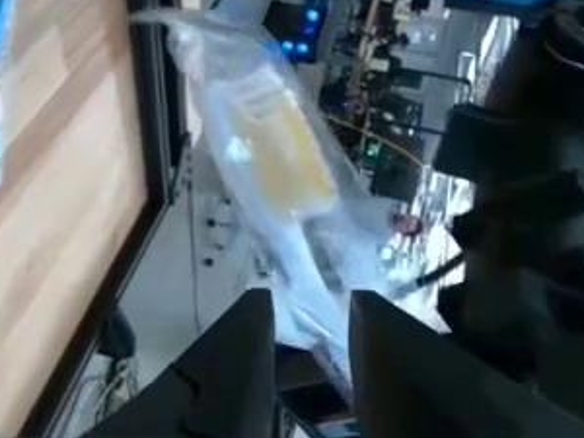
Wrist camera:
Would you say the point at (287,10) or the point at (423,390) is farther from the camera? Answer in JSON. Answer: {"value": "point at (287,10)"}
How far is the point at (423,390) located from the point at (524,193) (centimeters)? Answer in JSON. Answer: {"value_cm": 17.5}
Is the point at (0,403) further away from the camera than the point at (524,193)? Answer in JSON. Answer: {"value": true}
